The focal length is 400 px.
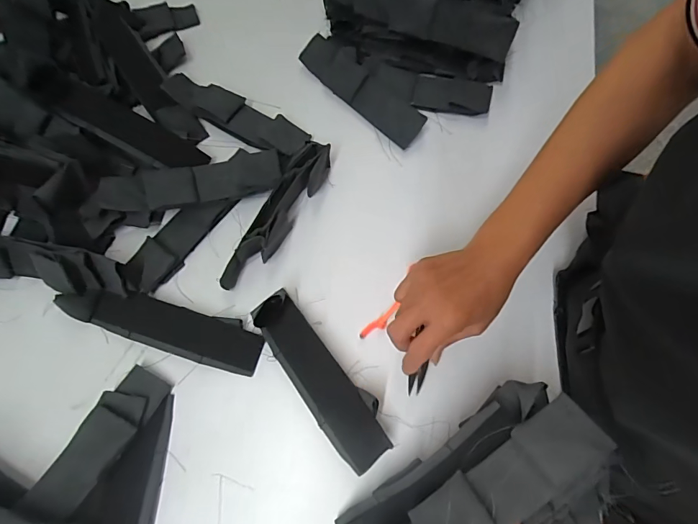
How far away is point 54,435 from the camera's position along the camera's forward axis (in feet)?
1.322

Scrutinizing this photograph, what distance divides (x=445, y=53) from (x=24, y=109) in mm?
500

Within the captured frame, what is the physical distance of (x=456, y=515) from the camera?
28.4cm

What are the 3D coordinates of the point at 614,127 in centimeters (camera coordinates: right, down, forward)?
(19.8, -10.0, 30.2)

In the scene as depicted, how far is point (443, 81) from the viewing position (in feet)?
1.717

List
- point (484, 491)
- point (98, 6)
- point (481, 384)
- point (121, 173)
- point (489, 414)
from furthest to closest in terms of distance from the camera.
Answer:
point (98, 6) > point (121, 173) > point (481, 384) > point (489, 414) > point (484, 491)

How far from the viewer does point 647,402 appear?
233 millimetres

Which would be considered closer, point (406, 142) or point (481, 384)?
point (481, 384)

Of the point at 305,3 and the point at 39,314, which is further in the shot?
the point at 305,3

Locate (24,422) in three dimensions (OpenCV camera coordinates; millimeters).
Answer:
(-325, 161, 405)

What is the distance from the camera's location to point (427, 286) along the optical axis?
0.326 m

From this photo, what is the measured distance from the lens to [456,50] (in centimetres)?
50.3

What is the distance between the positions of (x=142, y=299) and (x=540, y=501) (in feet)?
1.347

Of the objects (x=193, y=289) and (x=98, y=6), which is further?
(x=98, y=6)

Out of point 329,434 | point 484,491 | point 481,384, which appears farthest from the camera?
point 481,384

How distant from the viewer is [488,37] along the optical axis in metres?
0.468

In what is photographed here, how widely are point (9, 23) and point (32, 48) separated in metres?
0.032

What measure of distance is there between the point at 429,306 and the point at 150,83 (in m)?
0.474

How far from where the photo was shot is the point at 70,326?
0.436 meters

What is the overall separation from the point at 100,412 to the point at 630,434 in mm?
441

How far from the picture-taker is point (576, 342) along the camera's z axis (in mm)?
352

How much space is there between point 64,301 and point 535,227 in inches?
18.21

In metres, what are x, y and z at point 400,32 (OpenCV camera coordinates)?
(0.065, -0.291, 0.512)
